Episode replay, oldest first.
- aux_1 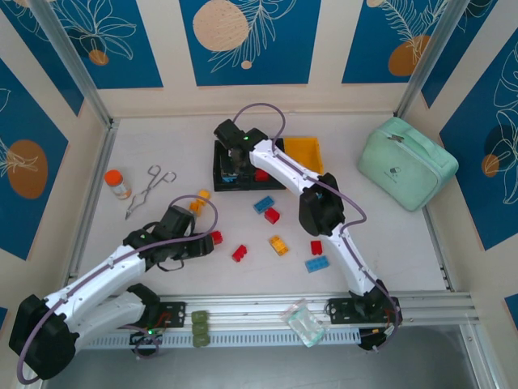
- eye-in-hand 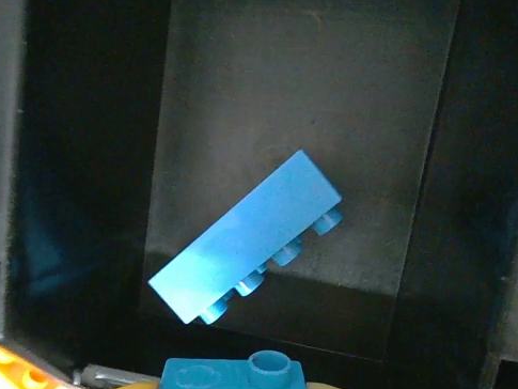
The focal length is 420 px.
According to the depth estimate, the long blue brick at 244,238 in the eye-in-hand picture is five inches from the camera.
